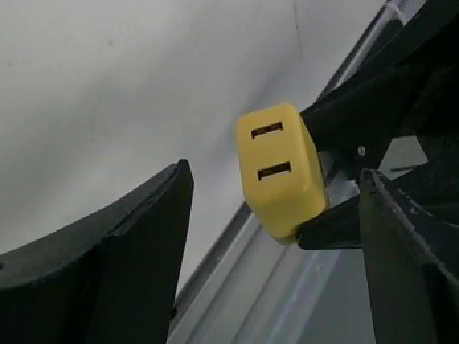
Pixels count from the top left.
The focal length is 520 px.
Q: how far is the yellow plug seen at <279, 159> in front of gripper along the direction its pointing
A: 3 centimetres
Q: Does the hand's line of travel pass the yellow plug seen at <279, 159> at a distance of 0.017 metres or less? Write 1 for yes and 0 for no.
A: 0
